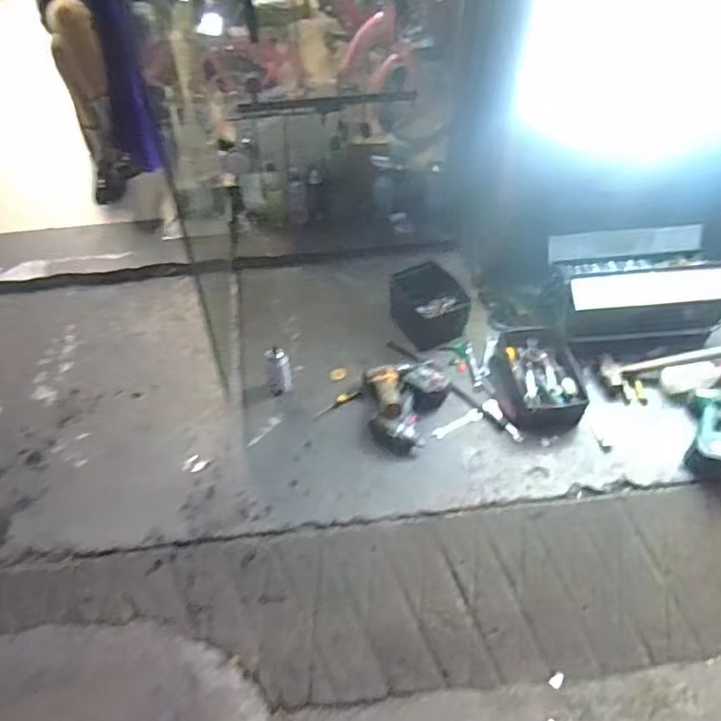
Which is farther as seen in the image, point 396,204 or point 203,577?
point 396,204

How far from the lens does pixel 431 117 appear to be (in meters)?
2.207

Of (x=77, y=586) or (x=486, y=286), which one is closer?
(x=77, y=586)

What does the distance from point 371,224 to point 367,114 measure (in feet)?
1.311

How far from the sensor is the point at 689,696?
4.289 ft

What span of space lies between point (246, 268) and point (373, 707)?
4.555ft

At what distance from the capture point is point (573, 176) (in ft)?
6.499

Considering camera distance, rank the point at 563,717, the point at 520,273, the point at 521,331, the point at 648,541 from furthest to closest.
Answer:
the point at 520,273 → the point at 521,331 → the point at 648,541 → the point at 563,717

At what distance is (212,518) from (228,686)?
377 mm

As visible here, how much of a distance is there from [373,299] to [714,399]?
3.403 feet

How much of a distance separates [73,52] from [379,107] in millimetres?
1156

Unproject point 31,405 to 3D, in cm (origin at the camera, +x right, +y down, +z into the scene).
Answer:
(-94.4, 13.1, 160.1)

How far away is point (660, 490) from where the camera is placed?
1.460m

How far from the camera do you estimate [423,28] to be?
2.172 m

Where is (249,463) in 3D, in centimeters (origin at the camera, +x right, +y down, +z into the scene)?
(-29.7, 27.7, 149.7)

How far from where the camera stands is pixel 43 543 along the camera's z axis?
1.359 metres

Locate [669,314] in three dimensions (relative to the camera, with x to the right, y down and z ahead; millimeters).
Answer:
(914, -130, 1761)

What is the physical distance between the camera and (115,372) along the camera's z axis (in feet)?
5.606

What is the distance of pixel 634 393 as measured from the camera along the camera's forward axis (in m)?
1.668

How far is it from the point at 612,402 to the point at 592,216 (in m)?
0.668

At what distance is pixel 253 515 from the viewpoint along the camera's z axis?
1384 mm

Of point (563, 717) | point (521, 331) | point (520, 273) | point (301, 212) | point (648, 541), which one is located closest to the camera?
point (563, 717)
